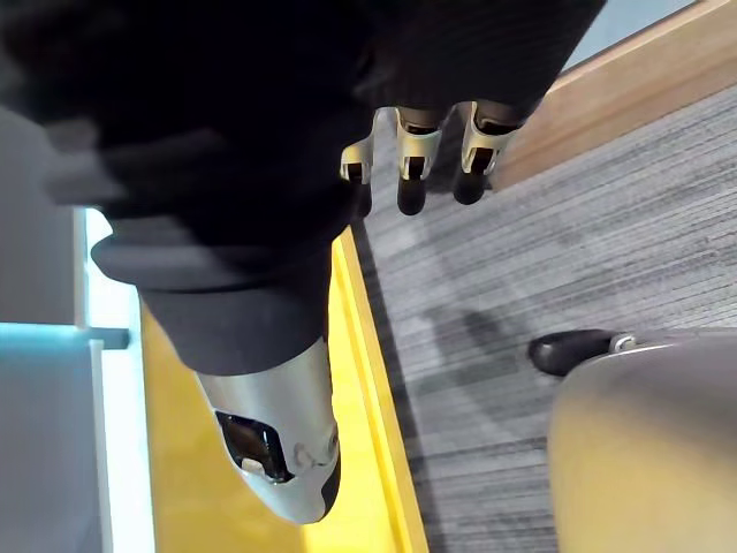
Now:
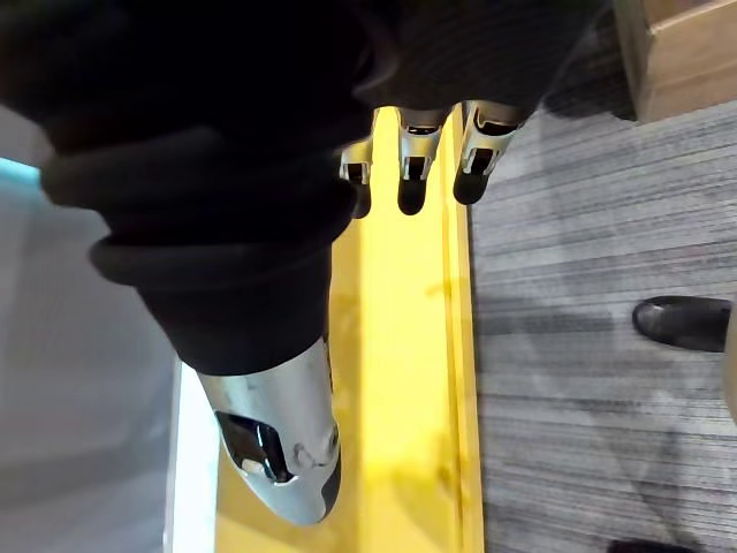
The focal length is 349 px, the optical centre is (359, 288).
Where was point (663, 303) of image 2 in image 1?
[550, 341]
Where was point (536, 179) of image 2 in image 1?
[425, 247]
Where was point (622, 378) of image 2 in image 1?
[537, 415]
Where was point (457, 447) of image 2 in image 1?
[398, 533]
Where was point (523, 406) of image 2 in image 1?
[462, 460]
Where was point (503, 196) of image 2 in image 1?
[403, 265]
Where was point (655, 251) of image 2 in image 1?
[533, 296]
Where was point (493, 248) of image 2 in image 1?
[404, 312]
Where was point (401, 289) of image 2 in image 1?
hidden
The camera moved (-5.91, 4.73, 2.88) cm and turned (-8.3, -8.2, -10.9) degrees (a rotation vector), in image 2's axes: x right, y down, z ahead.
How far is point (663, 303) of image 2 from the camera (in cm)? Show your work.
In image 1: (550, 341)
Lens distortion: small
Without the rotation = (550, 341) rotated by (8.3, 8.2, 10.9) degrees = (606, 335)
Shift in x = 606 − 663 = -57 px
Pixels from centre = 606 − 359 = 247 px
Depth = (focal length × move right − pixels from centre × move ahead) / shift = (349 × (-5.91) − 247 × 2.88) / (-57) = (-2062.59 − 711.36) / (-57) = -2773.95 / (-57) = 48.7 cm
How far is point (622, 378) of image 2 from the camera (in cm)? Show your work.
In image 1: (537, 415)
Lens distortion: small
Without the rotation = (537, 415) rotated by (8.3, 8.2, 10.9) degrees = (570, 405)
Shift in x = 570 − 622 = -52 px
Pixels from centre = 570 − 359 = 211 px
Depth = (focal length × move right − pixels from centre × move ahead) / shift = (349 × (-5.91) − 211 × 2.88) / (-52) = (-2062.59 − 607.68) / (-52) = -2670.27 / (-52) = 51.4 cm
